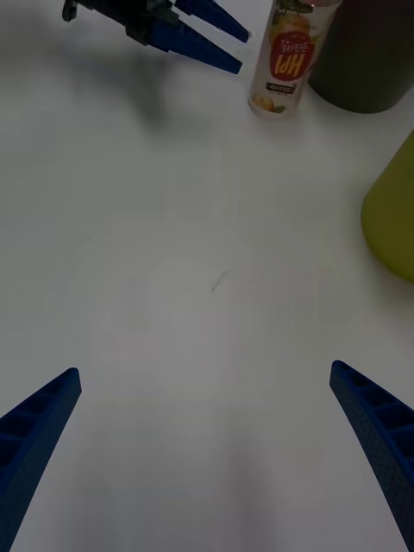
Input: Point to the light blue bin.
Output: Not in frame.
Input: Along the viewing direction, how far away is the bottle?
Output: Approximately 36.4 centimeters.
